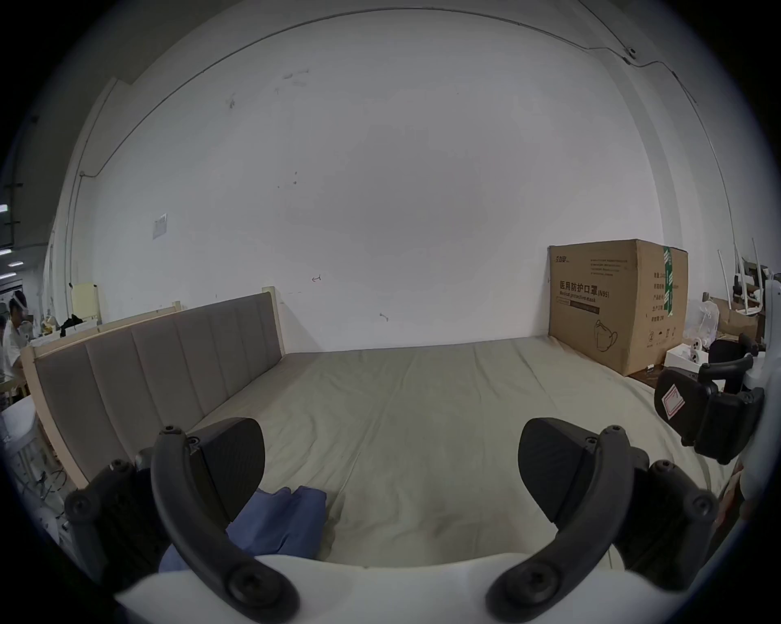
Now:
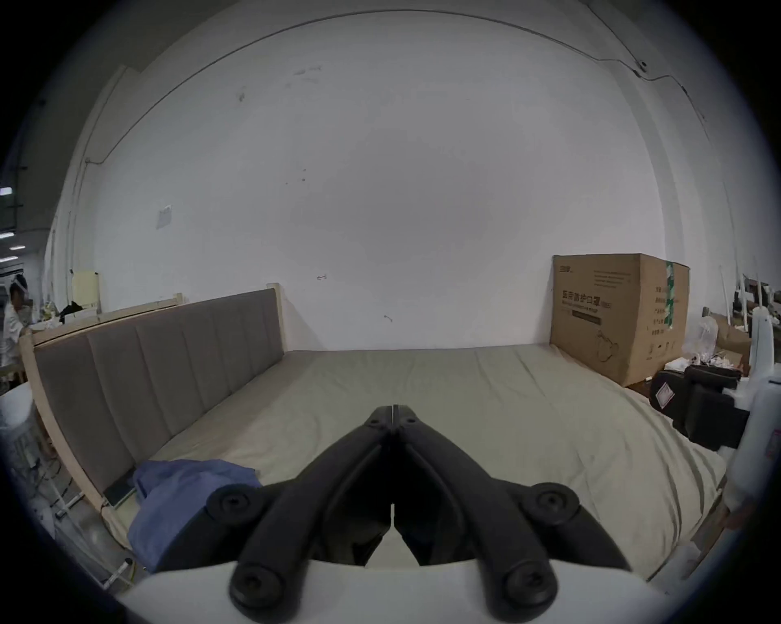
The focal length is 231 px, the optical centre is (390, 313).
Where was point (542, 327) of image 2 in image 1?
[541, 319]
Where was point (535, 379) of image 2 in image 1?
[534, 372]
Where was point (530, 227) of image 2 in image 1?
[524, 219]
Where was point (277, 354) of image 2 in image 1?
[275, 357]
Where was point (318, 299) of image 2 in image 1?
[314, 300]
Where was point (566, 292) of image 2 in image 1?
[563, 283]
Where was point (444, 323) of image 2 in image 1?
[440, 319]
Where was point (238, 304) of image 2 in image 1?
[233, 309]
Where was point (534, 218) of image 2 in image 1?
[528, 210]
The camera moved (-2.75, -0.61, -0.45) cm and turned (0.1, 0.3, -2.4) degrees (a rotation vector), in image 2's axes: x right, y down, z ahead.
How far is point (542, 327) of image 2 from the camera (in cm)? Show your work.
Match in image 1: (541, 319)
Lens distortion: too large to triangulate
Depth by eye ~ 112.7 cm
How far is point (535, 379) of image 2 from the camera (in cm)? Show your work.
Match in image 1: (534, 372)
Lens distortion: too large to triangulate
Depth by eye ~ 73.8 cm
